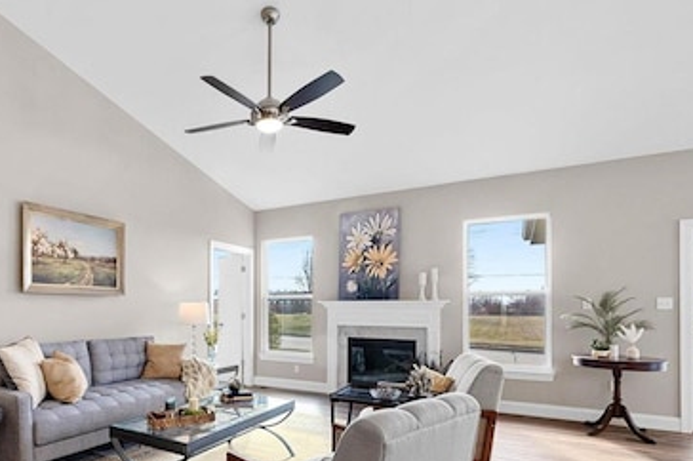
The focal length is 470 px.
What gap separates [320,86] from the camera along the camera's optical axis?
3.02 metres

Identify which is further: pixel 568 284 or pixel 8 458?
pixel 568 284

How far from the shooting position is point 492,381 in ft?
9.89

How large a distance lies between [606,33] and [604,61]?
0.34 meters

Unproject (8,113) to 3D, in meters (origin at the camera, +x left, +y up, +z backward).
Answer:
(2.90, 1.00, -3.77)

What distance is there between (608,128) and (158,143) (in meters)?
4.61

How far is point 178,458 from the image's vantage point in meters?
3.47

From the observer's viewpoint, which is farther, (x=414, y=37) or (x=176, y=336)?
(x=176, y=336)

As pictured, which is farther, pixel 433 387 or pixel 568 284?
pixel 568 284

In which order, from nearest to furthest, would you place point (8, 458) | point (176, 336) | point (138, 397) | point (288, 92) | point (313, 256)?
point (8, 458) < point (138, 397) < point (288, 92) < point (176, 336) < point (313, 256)

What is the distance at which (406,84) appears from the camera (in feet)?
15.1

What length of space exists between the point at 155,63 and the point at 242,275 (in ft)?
11.3

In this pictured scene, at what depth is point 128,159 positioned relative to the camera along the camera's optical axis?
4.99m

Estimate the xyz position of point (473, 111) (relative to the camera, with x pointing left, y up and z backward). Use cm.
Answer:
(-110, 105, -494)

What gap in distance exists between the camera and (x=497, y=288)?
596 centimetres

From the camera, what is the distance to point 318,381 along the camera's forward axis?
21.5 ft

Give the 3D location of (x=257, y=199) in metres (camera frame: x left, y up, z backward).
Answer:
(1.34, 0.42, -6.90)

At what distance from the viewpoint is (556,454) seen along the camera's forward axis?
162 inches

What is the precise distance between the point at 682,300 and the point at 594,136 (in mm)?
1809

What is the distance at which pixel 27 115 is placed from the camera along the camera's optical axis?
12.9ft

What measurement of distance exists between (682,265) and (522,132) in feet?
6.63

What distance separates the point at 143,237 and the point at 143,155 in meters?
0.92

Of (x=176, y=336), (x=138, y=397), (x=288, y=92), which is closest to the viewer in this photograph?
(x=138, y=397)
